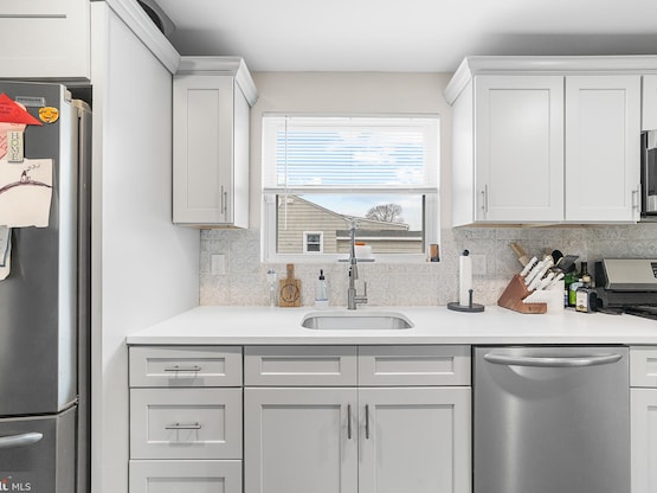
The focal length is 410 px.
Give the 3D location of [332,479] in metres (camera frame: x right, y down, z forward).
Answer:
(0.01, 0.89, 1.56)

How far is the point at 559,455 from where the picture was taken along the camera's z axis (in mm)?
1545

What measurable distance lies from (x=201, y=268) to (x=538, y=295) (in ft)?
6.02

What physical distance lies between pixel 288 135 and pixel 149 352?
1.43m

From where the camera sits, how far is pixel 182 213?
198cm

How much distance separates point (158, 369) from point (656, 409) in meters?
1.93

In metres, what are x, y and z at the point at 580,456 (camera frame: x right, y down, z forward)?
(0.96, 0.80, 1.54)

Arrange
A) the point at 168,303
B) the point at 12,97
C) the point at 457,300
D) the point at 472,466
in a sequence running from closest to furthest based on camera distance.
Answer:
1. the point at 12,97
2. the point at 472,466
3. the point at 168,303
4. the point at 457,300

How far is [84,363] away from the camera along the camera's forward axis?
1377mm

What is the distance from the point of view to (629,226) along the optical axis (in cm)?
231

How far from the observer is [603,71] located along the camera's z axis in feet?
6.40

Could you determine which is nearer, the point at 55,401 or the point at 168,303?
the point at 55,401

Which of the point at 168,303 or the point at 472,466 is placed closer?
the point at 472,466

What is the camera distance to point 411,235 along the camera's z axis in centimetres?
247

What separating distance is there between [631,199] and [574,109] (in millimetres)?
512

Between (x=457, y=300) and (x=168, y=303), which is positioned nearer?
(x=168, y=303)

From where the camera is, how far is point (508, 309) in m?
2.18

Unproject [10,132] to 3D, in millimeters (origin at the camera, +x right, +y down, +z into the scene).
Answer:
(-982, -353, 1265)

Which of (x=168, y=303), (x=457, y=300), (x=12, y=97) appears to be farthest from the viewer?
(x=457, y=300)

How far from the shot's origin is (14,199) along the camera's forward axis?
126 centimetres

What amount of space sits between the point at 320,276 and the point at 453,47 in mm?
1403

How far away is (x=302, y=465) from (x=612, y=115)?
6.93ft

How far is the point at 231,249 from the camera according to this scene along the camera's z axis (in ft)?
7.79
